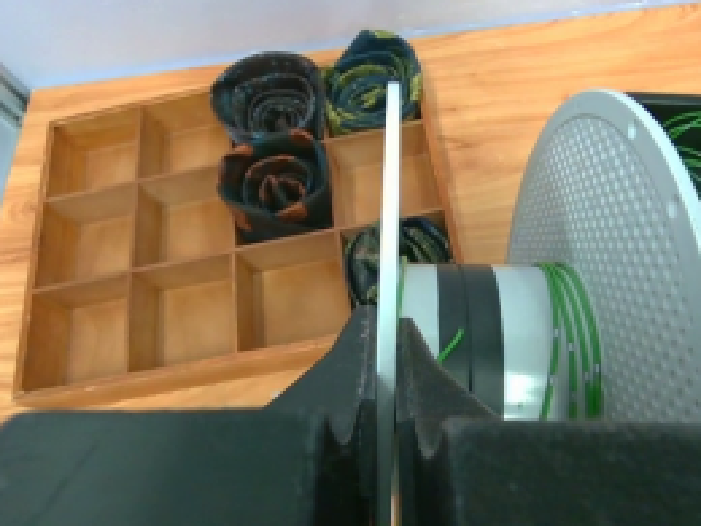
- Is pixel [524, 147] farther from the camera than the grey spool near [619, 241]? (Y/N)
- Y
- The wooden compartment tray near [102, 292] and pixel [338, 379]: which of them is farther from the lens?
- the wooden compartment tray near [102, 292]
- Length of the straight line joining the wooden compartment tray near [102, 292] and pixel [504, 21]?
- about 45.4 cm
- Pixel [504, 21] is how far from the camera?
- about 52.8 cm
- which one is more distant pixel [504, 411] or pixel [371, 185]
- pixel [371, 185]
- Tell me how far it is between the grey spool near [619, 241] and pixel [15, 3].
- about 58.8 cm
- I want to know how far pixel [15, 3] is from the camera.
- about 51.7 cm
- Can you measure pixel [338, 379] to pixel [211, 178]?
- about 41.3 cm
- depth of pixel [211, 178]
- about 48.0 cm
